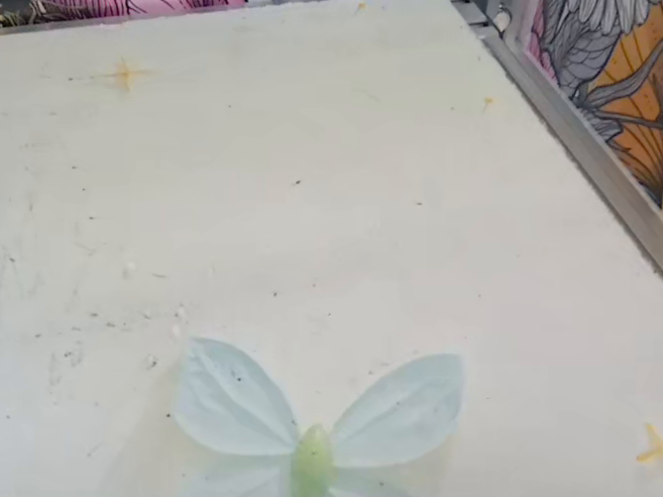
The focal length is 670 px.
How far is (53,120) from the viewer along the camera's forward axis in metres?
0.345

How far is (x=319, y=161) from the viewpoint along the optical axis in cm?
33.0

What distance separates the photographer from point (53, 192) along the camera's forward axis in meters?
0.308

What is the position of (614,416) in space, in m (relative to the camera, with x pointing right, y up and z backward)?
(0.104, -0.058, -0.233)

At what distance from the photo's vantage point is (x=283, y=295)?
27.0cm

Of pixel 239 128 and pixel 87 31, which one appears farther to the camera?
pixel 87 31

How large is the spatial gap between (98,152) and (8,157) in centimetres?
4.0

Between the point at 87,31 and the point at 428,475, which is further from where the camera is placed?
the point at 87,31

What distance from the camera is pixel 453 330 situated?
0.260m

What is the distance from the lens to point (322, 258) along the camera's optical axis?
0.934 ft

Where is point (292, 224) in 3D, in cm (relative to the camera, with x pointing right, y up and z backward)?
(-1.7, 0.8, -30.0)

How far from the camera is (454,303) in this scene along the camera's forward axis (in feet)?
0.883

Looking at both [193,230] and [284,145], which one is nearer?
[193,230]

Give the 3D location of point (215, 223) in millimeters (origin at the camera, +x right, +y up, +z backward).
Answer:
(-50, 8, -298)

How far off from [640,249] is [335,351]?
0.487 feet

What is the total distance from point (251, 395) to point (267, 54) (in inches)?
8.50

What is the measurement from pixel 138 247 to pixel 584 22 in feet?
1.040

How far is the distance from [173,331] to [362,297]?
7.5 cm

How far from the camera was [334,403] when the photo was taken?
235mm

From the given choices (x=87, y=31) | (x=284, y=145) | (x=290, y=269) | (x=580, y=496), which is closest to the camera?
(x=580, y=496)

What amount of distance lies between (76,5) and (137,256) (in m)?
0.229

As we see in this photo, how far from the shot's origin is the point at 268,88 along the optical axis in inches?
14.61

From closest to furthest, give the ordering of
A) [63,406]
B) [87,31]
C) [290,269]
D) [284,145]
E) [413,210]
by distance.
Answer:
[63,406] < [290,269] < [413,210] < [284,145] < [87,31]
